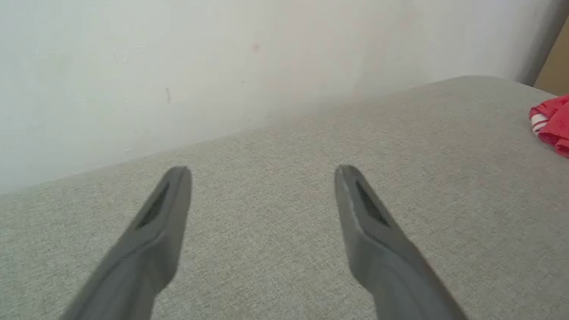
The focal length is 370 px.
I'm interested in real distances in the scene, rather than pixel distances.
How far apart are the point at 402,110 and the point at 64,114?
0.38 m

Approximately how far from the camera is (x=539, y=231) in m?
0.27

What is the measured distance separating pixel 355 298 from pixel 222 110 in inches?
13.89

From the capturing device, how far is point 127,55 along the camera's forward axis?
393 millimetres

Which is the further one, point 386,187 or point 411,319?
point 386,187

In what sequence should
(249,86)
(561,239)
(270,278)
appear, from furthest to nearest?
(249,86), (561,239), (270,278)

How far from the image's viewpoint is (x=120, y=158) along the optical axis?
45.7cm

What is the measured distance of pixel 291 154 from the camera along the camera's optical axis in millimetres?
339

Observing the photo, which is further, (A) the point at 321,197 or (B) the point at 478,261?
(A) the point at 321,197

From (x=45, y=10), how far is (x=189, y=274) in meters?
0.29

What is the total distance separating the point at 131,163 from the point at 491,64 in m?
0.90

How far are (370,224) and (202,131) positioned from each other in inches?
17.65

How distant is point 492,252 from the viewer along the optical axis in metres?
0.25

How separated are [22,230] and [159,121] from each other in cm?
23.0

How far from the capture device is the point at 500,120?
42.1 centimetres

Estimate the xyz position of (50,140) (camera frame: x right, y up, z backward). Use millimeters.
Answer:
(-256, 21, -398)

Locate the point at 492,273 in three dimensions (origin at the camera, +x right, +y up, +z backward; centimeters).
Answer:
(12.6, -6.9, -23.5)

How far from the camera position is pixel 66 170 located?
427 millimetres

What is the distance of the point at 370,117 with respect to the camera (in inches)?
16.10

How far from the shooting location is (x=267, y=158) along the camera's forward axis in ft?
1.09

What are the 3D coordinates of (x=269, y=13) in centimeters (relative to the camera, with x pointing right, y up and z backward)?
(-2.0, 18.9, -46.6)

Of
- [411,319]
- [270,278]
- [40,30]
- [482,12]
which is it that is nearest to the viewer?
[411,319]

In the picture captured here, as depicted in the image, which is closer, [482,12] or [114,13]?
[114,13]
